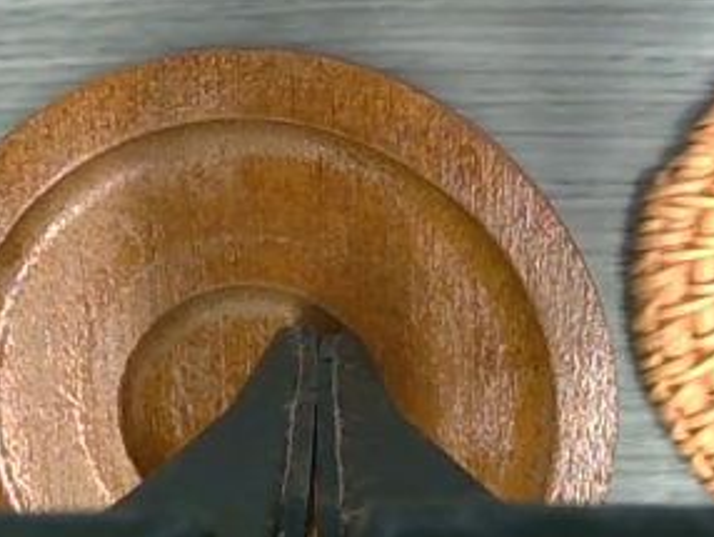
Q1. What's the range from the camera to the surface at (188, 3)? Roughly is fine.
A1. roughly 15 cm

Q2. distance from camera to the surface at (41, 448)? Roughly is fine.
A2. roughly 15 cm

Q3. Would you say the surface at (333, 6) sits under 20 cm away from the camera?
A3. yep

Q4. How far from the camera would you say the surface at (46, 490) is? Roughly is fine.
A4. roughly 15 cm

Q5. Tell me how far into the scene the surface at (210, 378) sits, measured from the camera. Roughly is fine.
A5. roughly 15 cm

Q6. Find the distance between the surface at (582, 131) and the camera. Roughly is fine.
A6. roughly 15 cm

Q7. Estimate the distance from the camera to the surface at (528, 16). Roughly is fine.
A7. roughly 14 cm

